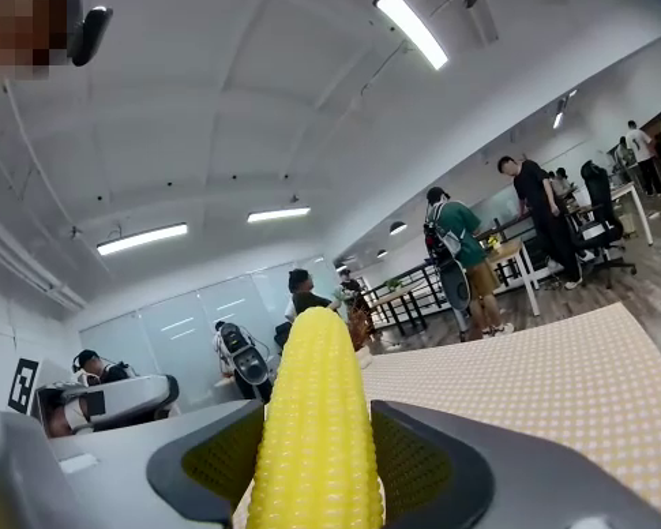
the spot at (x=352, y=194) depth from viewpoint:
424.6 cm
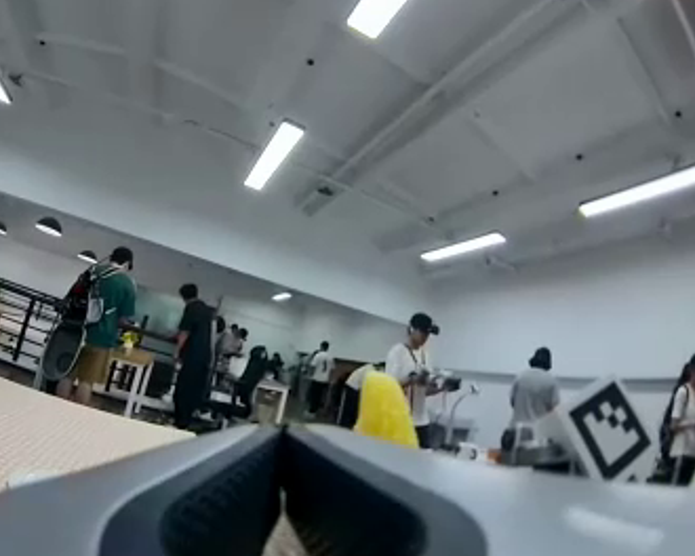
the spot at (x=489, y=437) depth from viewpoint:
423.5 cm
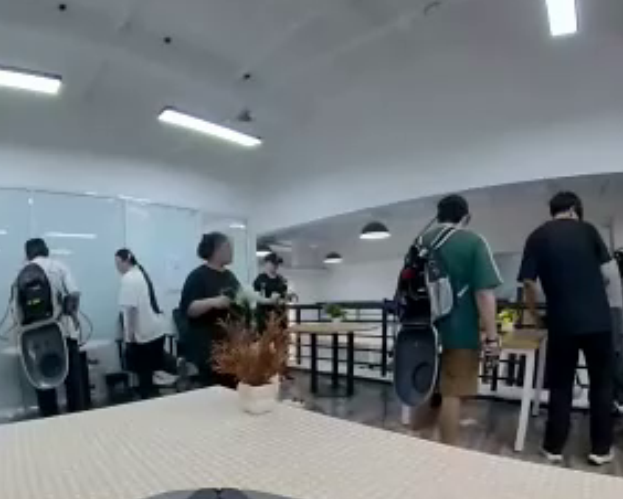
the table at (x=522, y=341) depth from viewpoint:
218.8 cm
